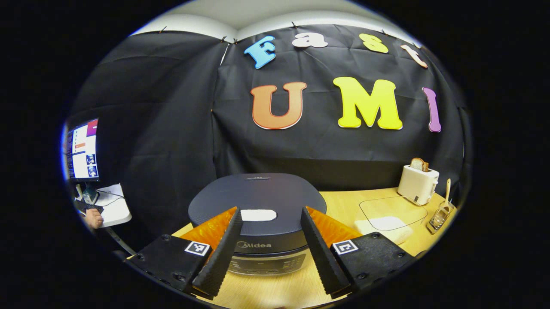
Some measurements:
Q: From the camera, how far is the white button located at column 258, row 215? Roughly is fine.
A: approx. 15 cm
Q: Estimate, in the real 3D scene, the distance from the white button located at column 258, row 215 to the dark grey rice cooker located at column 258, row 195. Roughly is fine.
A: approx. 5 cm
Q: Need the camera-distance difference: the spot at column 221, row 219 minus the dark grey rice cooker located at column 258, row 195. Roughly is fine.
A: approx. -9 cm
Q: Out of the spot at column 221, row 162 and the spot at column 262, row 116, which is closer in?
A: the spot at column 262, row 116
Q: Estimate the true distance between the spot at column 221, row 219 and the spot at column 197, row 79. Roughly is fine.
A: approx. 91 cm
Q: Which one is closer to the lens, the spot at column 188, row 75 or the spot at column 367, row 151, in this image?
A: the spot at column 367, row 151
